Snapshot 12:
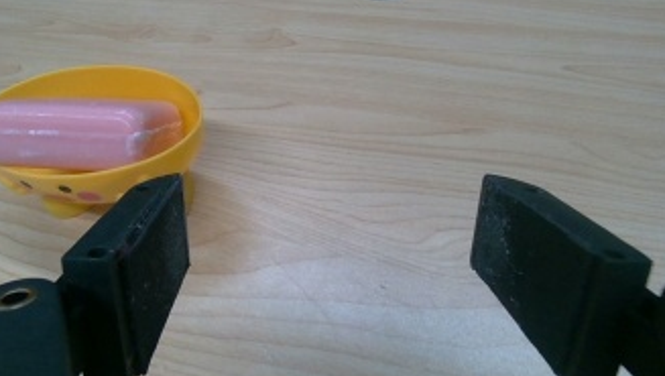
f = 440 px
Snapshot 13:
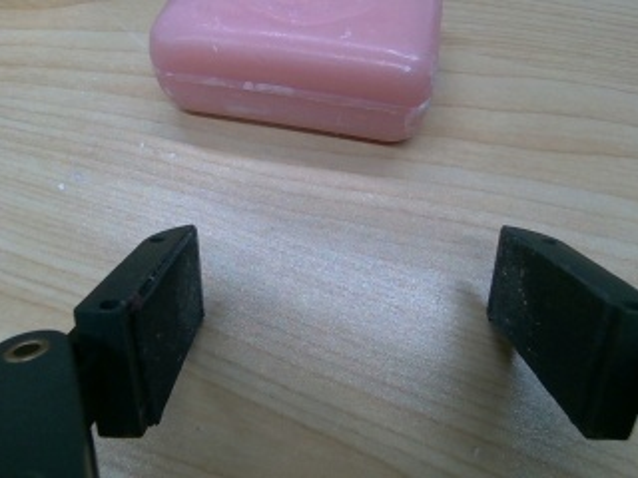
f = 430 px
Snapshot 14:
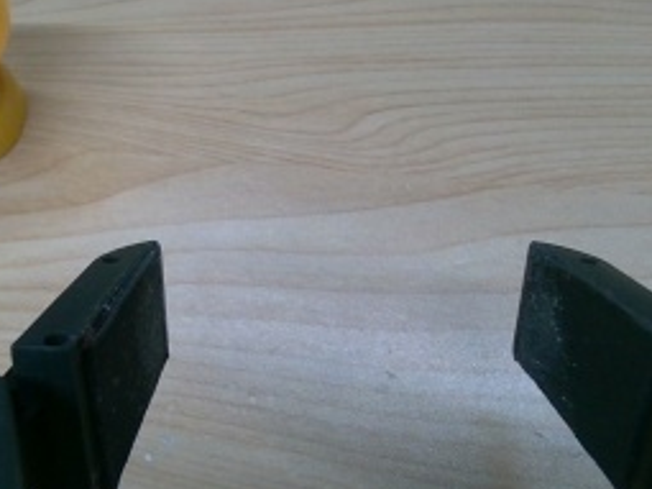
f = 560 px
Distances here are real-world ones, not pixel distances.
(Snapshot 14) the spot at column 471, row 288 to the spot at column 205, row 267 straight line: 2.8 inches
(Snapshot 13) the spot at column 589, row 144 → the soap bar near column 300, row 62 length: 3.6 inches
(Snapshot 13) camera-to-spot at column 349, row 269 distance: 4.4 inches
